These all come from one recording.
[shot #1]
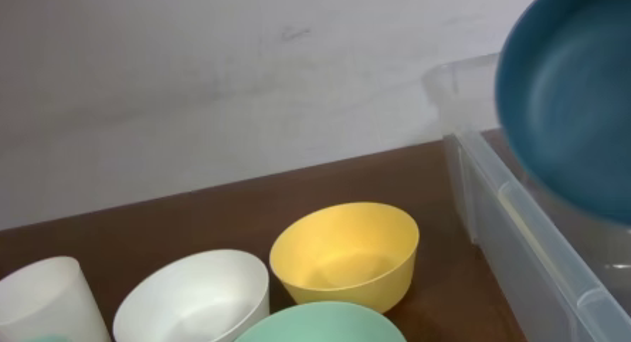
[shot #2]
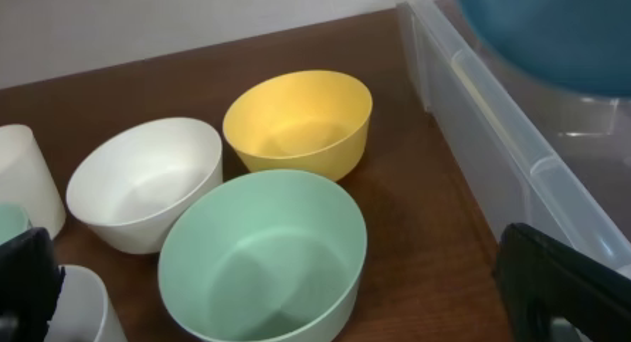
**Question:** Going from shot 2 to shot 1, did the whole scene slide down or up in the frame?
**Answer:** down

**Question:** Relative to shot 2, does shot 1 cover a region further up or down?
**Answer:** up

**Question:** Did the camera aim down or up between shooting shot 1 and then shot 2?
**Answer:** down

